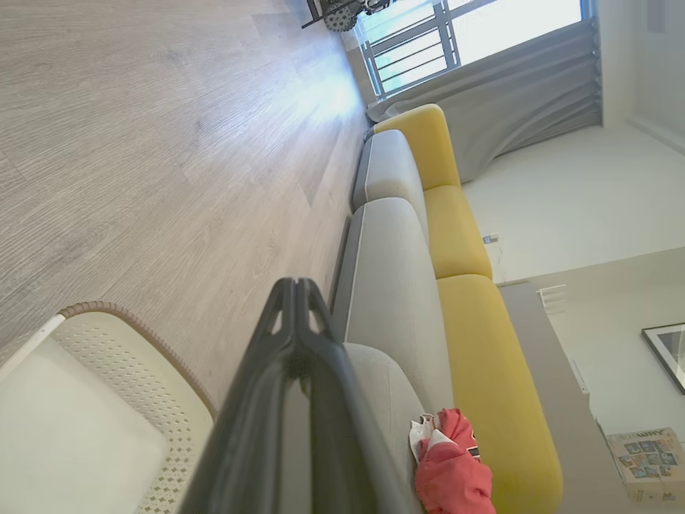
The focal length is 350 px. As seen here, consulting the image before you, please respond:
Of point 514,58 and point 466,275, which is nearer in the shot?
point 466,275

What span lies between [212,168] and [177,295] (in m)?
0.362

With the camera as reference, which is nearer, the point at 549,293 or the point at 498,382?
the point at 498,382

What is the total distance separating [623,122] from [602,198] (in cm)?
136.6

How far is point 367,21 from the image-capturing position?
332.4 centimetres

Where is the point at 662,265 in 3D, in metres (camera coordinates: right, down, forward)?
(1.889, 0.047, 2.193)

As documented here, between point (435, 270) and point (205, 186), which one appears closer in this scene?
point (205, 186)

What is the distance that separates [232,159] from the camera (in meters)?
0.947

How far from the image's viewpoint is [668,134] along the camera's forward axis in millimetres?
2920

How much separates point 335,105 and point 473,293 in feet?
4.795

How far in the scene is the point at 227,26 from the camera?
1105mm

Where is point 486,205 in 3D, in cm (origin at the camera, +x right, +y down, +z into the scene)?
(122.2, -44.1, 310.2)

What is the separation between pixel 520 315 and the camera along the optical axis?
6.927ft

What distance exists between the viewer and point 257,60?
49.95 inches

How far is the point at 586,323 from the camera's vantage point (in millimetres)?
2245

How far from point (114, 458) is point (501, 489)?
1268 mm

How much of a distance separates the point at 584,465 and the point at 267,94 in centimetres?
190.1

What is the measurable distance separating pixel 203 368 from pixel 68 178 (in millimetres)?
417

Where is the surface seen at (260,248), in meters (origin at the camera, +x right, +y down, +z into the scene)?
(-0.239, -0.024, 0.981)

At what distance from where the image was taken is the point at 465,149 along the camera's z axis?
3.487 meters

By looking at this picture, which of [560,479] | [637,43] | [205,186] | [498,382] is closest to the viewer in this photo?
[205,186]

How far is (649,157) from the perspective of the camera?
2.868 metres

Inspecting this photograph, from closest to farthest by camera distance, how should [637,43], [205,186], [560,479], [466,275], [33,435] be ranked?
[33,435] → [205,186] → [560,479] → [466,275] → [637,43]
